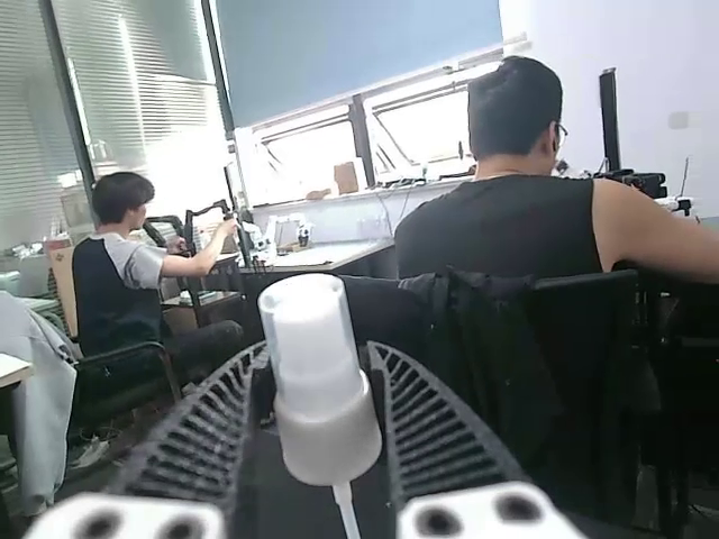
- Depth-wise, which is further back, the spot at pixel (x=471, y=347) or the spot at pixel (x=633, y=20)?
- the spot at pixel (x=633, y=20)
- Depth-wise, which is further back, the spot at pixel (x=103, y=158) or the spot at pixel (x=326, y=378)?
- the spot at pixel (x=103, y=158)
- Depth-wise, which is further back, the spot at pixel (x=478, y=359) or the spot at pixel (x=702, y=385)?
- the spot at pixel (x=702, y=385)
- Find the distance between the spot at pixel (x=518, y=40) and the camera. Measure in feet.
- about 6.4 feet
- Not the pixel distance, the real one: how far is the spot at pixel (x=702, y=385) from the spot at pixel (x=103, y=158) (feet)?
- about 9.5 feet
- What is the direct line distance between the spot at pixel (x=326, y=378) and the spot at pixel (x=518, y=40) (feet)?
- about 7.0 feet
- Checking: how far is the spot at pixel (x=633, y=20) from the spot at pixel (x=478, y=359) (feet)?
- about 5.2 feet
